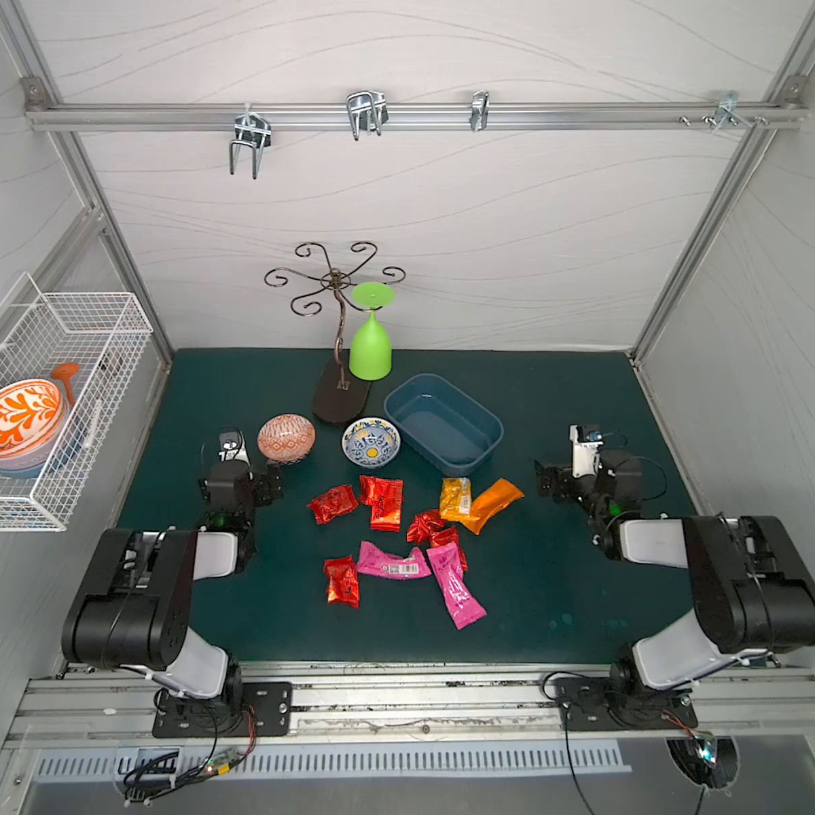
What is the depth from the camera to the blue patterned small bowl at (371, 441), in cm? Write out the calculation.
Physical size ≈ 12.8 cm
Edge pixels: (340, 441), (402, 441)
Size in pixels = 402 - 340 = 62 px
Focal length ≈ 500 px
Distance = focal length * physical size / size in pixels = 500 * 12.8 / 62 = 103.2 cm
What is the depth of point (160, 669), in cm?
47.3
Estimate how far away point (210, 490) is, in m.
0.722
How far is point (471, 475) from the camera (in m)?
1.006
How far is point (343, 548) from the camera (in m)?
0.918
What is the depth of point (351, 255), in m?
0.973
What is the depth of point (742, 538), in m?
0.534
